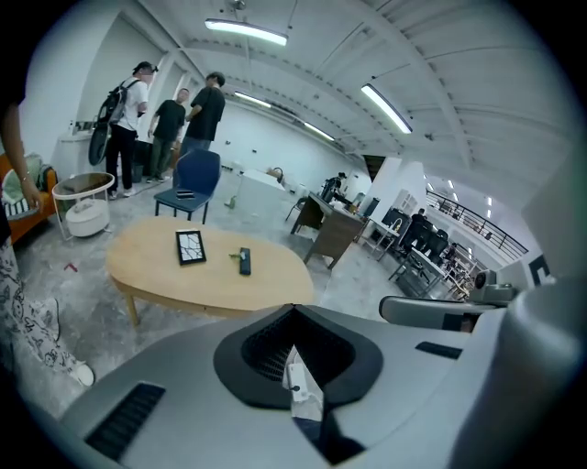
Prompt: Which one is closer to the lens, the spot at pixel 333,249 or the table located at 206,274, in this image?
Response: the table located at 206,274

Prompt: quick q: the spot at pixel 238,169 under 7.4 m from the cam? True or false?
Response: true

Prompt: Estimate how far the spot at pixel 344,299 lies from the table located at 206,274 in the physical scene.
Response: 1.40 m

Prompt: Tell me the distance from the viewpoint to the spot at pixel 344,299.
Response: 1.39 m

